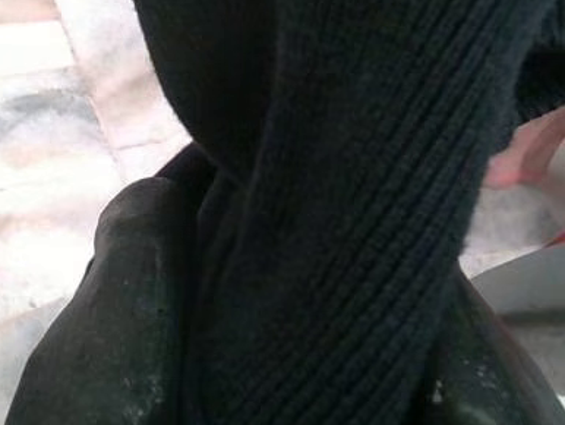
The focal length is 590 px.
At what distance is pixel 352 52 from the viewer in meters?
0.06

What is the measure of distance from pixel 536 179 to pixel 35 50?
87.3 centimetres

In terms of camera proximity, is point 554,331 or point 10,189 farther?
point 10,189

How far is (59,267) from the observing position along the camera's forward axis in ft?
2.60

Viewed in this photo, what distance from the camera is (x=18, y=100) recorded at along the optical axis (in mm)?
886

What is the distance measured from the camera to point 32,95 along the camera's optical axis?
0.90 m

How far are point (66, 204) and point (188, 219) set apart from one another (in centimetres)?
82.1

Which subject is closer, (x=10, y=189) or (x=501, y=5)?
(x=501, y=5)

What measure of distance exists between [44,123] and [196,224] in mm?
891

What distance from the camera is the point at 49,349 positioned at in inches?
2.32

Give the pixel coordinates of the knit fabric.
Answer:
[360, 176]

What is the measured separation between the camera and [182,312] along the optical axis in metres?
0.06

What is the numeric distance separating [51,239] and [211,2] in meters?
0.81

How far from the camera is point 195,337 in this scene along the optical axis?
0.06 meters

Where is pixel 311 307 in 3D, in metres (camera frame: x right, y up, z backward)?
(0.003, -0.009, -0.058)

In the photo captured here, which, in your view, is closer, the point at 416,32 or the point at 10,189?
the point at 416,32

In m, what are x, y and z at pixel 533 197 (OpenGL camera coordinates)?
(0.408, 0.026, -1.010)

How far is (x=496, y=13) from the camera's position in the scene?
57 mm
